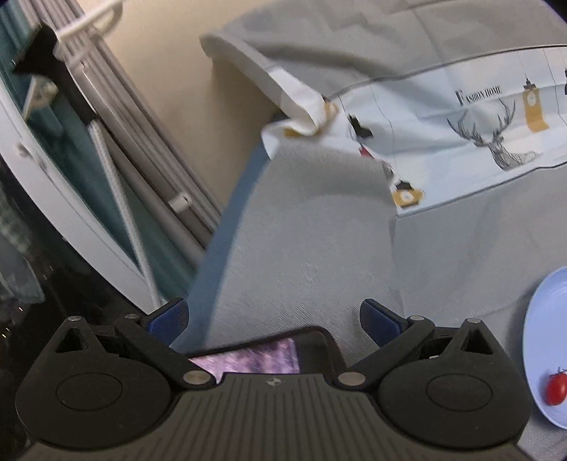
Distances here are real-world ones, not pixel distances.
**Question:** Quick check: how far is pixel <475, 282> from pixel <158, 194>?
**Answer:** 0.670 m

**Question:** From the camera, how far is pixel <267, 175>?
**Answer:** 0.231 m

**Question:** Depth check: which is nearer the camera, pixel <399, 199> or pixel <55, 167>?
**Answer:** Pixel <399, 199>

**Question:** Check whether the distance from the camera to pixel <255, 263> exceeds 0.4 m.
**Answer:** No

**Question:** Depth to pixel <158, 194>, please.
**Answer:** 0.613 m

**Question:** How far away does pixel <475, 282> sit from the point where this was shot?
**Answer:** 0.252 m

**Question:** What is the true 3D distance from pixel <245, 52> to pixel <267, 175>?
**Answer:** 0.251 m

